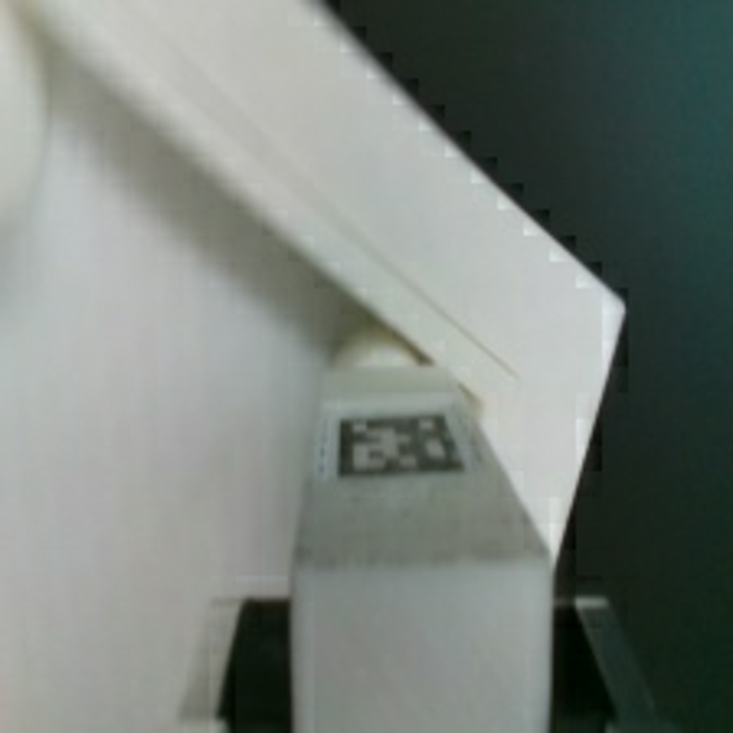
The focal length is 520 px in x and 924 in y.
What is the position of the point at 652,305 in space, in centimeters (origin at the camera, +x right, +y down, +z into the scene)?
(8.5, -0.9, 15.7)

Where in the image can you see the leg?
(407, 492)

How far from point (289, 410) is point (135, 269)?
1.85 inches

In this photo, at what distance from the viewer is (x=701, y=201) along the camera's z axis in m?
0.15

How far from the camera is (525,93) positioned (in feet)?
0.49

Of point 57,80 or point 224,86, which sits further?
point 57,80

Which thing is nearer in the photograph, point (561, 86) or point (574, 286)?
point (574, 286)

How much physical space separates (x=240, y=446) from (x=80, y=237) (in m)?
0.05

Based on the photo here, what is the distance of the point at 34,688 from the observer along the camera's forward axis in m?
0.15

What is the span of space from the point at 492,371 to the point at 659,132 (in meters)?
0.07

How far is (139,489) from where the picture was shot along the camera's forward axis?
149mm

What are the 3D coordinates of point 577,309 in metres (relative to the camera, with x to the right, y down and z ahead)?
(0.050, -0.007, 0.127)

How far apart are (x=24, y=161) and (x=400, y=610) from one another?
0.406 ft

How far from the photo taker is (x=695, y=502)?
0.17 metres

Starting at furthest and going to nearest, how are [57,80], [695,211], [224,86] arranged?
[695,211], [57,80], [224,86]

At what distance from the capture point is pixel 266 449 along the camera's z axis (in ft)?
0.49

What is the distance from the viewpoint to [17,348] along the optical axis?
0.464ft

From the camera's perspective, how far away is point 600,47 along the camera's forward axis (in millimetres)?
149
